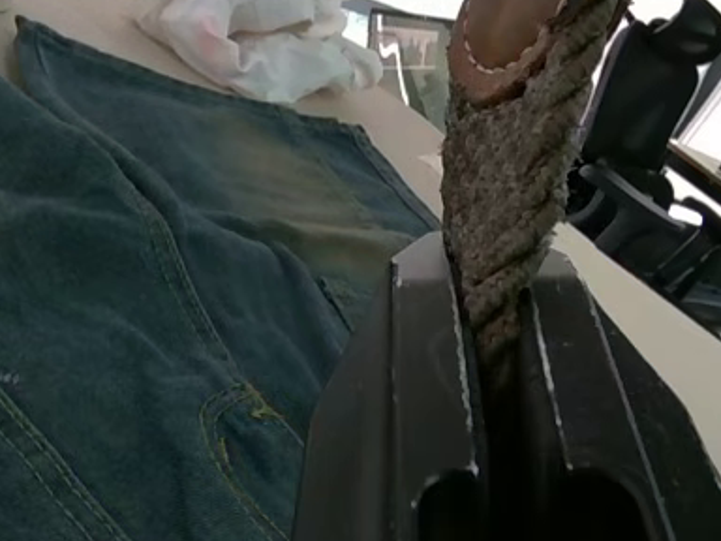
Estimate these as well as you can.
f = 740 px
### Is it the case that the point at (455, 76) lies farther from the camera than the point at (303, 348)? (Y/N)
N

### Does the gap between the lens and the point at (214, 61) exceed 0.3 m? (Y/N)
Y

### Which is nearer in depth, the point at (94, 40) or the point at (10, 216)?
the point at (10, 216)

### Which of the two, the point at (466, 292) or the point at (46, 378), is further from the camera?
the point at (46, 378)

